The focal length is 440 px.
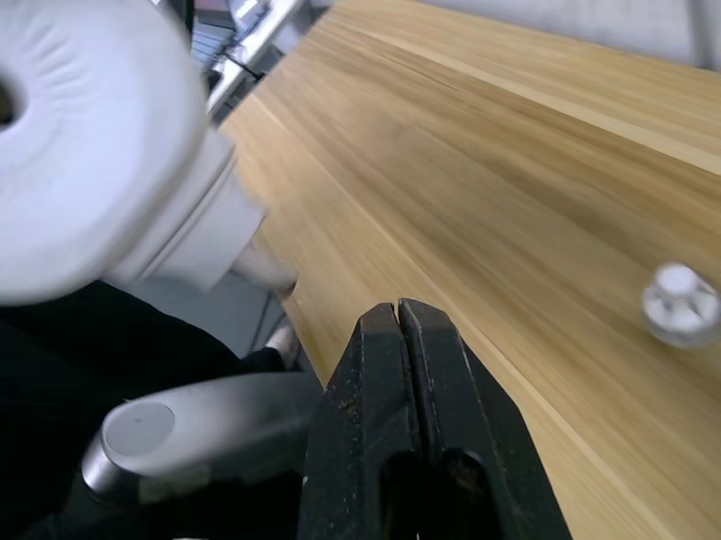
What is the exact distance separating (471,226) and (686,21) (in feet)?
0.575

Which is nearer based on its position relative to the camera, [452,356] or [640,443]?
[452,356]

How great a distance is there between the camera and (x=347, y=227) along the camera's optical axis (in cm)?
38.5

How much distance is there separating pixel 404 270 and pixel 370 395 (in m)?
0.263

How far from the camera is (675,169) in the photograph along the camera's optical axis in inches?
9.88

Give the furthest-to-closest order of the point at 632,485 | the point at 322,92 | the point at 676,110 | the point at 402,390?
the point at 322,92, the point at 676,110, the point at 632,485, the point at 402,390

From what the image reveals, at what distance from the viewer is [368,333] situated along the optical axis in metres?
0.078

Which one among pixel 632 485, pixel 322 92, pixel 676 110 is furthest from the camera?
pixel 322 92

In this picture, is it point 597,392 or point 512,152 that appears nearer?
point 597,392

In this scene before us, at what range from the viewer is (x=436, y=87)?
410mm

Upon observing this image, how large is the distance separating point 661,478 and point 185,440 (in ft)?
1.187

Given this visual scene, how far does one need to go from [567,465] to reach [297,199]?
13.06 inches

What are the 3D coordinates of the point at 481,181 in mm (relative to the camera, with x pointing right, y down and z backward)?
(89, -63, -327)

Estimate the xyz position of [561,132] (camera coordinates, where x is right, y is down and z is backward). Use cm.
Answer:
(14.1, -9.5, -30.9)

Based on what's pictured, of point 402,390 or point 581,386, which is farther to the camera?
point 581,386

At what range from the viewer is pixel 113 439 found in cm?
37.3

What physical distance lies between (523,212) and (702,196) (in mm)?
96

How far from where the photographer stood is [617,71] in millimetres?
308

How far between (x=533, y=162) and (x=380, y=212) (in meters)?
0.125

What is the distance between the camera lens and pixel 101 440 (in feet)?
1.219

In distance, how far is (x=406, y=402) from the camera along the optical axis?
2.56 inches

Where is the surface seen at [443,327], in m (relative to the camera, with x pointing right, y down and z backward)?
(0.015, 0.011, -0.079)

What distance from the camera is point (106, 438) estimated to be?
37.2cm
